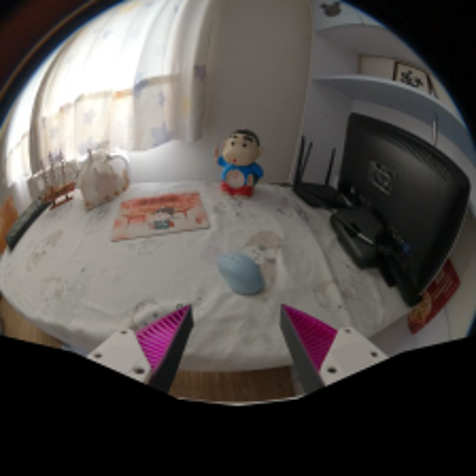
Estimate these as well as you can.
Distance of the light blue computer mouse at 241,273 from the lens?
0.327 m from the camera.
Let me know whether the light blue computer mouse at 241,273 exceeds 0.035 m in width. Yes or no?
Yes
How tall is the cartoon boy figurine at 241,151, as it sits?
It's 0.199 m tall.
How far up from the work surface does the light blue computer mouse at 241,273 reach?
It's 0.034 m tall.
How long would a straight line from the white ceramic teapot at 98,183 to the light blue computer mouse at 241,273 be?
approx 0.517 m
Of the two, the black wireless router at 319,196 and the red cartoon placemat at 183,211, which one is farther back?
The black wireless router lies farther out.
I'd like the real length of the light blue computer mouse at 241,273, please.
Estimated 0.084 m.
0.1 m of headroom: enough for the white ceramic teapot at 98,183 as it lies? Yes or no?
No
